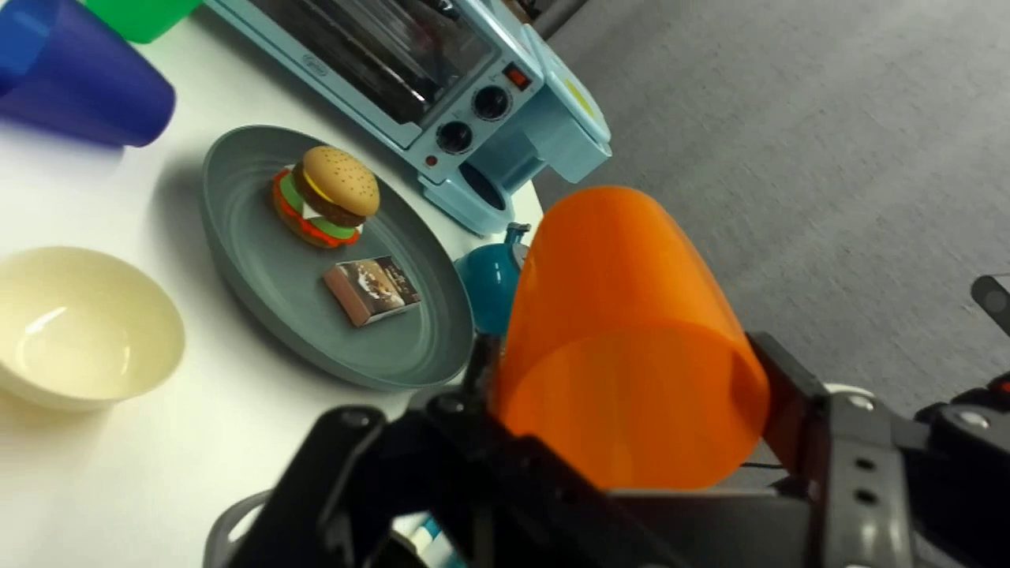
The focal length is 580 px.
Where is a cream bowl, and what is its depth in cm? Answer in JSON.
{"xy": [87, 323], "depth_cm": 27.2}
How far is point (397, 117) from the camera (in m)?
0.61
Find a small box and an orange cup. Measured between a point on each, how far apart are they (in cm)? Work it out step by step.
Small box: pixel (372, 289), depth ~ 44.6 cm
Orange cup: pixel (615, 268), depth ~ 15.7 cm
Gap across the image ~ 13.4 cm
Depth gap = 44.6 - 15.7 = 28.9 cm
Distance = sqrt(gap across the image**2 + depth gap**2) = sqrt(13.4**2 + 28.9**2) = 31.9 cm
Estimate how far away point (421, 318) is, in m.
0.51
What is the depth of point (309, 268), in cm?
43.6
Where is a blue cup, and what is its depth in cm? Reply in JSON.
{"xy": [87, 87], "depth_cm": 32.6}
